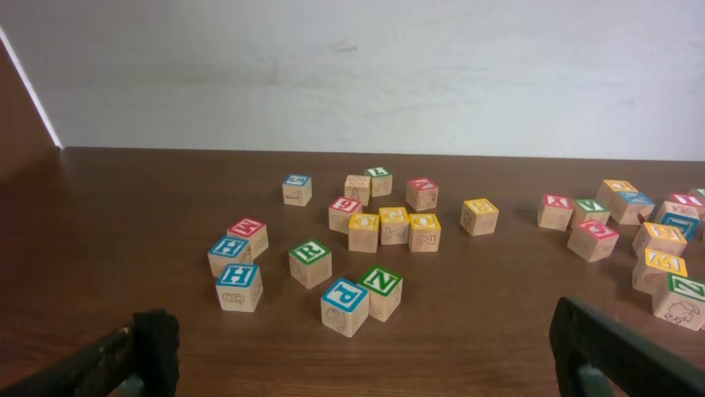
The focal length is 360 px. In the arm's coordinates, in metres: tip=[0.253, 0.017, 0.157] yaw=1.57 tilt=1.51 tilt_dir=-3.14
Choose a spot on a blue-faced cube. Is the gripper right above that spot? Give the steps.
Blue-faced cube: at (346, 297)
Where the gripper would land: below the image
Error right in the image ≈ -0.004 m
Error up in the image ≈ 0.148 m
Image right, in the arm's axes = (cos(yaw), sin(yaw)) = (cos(1.57), sin(1.57)) = (0.001, 1.000)
Image up, in the arm's axes = (-sin(yaw), cos(yaw)) = (-1.000, 0.001)
Move = error right × image right + error up × image up = -0.004 × (0.001, 1.000) + 0.148 × (-1.000, 0.001) = (-0.148, -0.004) m
Target = tip + move = (0.253, 0.017) + (-0.148, -0.004) = (0.105, 0.013) m
Distance to move = √((-0.148)² + (-0.004)²) = 0.148 m
Lined up (within 0.02 m)? 0.148 ≥ 0.02, so no
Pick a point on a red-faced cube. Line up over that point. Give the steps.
Red-faced cube: at (593, 237)
Where the gripper would land: below the image
Error right in the image ≈ 0.250 m
Error up in the image ≈ 0.235 m
Image right, in the arm's axes = (cos(yaw), sin(yaw)) = (cos(1.57), sin(1.57)) = (0.001, 1.000)
Image up, in the arm's axes = (-sin(yaw), cos(yaw)) = (-1.000, 0.001)
Move = error right × image right + error up × image up = 0.250 × (0.001, 1.000) + 0.235 × (-1.000, 0.001) = (-0.235, 0.250) m
Target = tip + move = (0.253, 0.017) + (-0.235, 0.250) = (0.018, 0.267) m
Distance to move = √((-0.235)² + 0.250²) = 0.343 m
Lined up to begin with (within 0.02 m)? 0.343 ≥ 0.02, so no
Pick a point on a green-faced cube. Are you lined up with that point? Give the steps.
Green-faced cube: at (310, 257)
Where the gripper would land: below the image
Error right in the image ≈ -0.039 m
Error up in the image ≈ 0.197 m
Image right, in the arm's axes = (cos(yaw), sin(yaw)) = (cos(1.57), sin(1.57)) = (0.001, 1.000)
Image up, in the arm's axes = (-sin(yaw), cos(yaw)) = (-1.000, 0.001)
Move = error right × image right + error up × image up = -0.039 × (0.001, 1.000) + 0.197 × (-1.000, 0.001) = (-0.197, -0.039) m
Target = tip + move = (0.253, 0.017) + (-0.197, -0.039) = (0.056, -0.022) m
Distance to move = √((-0.197)² + (-0.039)²) = 0.201 m
Lined up (within 0.02 m)? 0.201 ≥ 0.02, so no
